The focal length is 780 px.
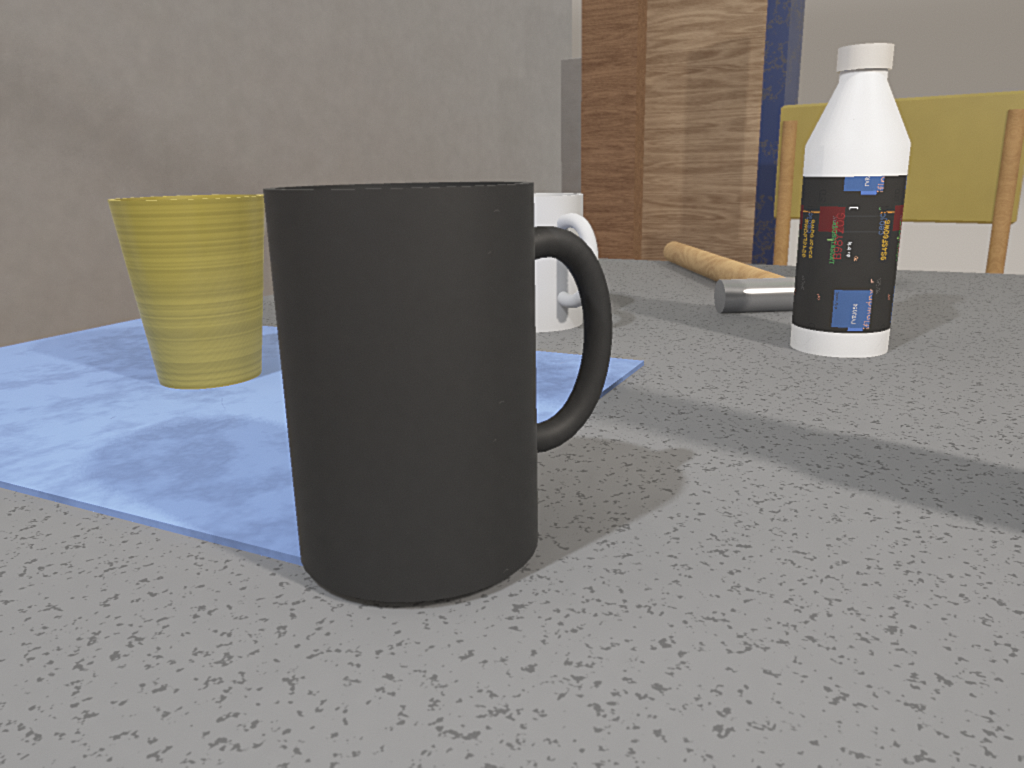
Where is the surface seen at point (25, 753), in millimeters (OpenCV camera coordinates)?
(-102, 77, 164)

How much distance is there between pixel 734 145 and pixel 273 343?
89.71 inches

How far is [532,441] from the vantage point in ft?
0.750

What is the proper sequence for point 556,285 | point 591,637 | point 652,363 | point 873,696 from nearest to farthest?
point 873,696, point 591,637, point 652,363, point 556,285

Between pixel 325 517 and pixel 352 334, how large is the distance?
0.176ft

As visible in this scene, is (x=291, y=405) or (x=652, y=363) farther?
(x=652, y=363)

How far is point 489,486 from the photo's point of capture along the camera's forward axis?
0.213 metres

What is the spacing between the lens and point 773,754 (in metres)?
0.159

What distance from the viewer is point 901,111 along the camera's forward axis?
4.645ft

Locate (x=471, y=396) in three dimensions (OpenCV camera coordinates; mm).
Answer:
(-10, 3, 203)

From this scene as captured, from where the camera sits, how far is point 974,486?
0.942ft

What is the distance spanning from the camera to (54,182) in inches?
112.39

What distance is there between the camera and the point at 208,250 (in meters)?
0.403

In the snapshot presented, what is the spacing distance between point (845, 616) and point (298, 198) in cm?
17.7

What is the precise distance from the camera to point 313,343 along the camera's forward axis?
0.200 m

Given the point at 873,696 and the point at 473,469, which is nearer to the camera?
the point at 873,696

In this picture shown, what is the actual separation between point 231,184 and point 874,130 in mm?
3375
